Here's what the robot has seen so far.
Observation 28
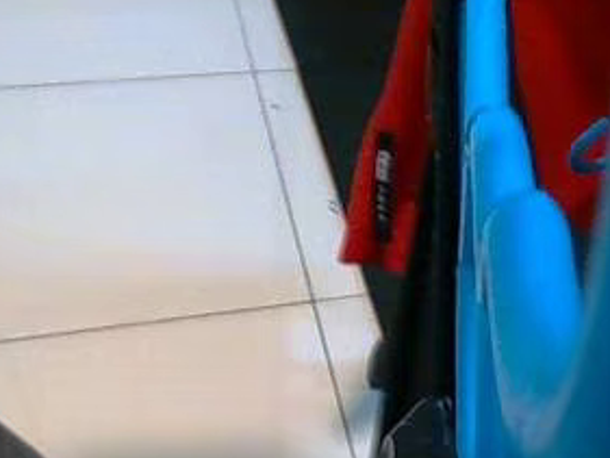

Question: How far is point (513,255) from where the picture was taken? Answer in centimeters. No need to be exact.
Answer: 6 centimetres

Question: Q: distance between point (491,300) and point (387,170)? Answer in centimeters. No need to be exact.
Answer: 56 centimetres

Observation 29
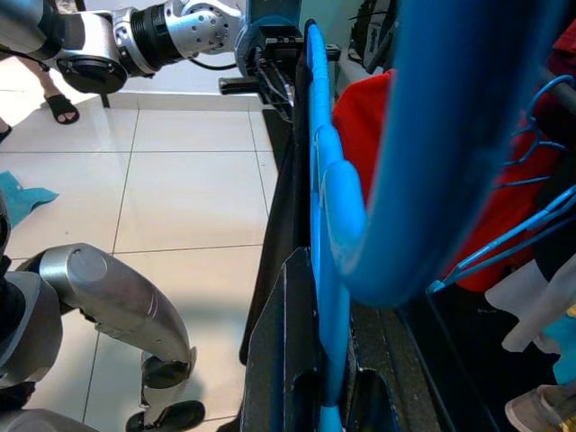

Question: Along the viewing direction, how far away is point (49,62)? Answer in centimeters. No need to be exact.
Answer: 35 centimetres

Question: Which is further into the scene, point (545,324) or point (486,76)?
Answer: point (545,324)

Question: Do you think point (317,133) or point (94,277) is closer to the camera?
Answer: point (317,133)

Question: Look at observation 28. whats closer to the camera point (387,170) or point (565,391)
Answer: point (565,391)

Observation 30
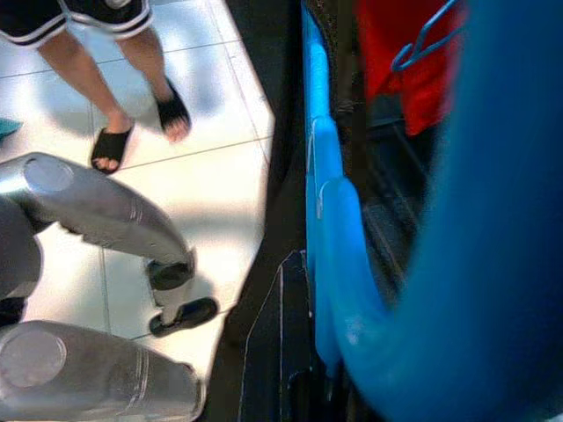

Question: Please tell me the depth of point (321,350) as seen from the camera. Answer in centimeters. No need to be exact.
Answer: 7 centimetres

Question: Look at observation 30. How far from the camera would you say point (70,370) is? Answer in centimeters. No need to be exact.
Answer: 32 centimetres

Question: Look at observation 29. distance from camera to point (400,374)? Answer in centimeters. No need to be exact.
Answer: 6 centimetres

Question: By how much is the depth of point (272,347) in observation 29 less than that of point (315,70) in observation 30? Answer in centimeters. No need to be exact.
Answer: 4 centimetres

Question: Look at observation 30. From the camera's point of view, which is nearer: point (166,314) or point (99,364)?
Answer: point (99,364)

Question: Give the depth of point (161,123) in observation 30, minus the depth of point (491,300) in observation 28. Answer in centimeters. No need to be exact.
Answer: 113 centimetres

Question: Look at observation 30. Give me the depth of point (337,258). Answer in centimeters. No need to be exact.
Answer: 6 centimetres

